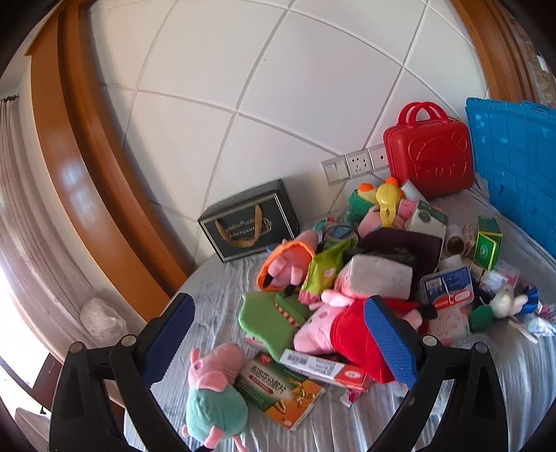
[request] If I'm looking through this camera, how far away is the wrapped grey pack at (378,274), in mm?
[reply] 242 mm.
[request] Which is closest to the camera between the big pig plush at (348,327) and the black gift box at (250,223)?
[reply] The big pig plush.
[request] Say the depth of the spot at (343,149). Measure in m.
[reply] 0.624 m.
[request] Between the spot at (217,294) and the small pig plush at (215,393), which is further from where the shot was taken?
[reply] The spot at (217,294).
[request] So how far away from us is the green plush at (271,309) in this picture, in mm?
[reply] 354 mm.
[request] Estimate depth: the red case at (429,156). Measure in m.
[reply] 0.460 m.
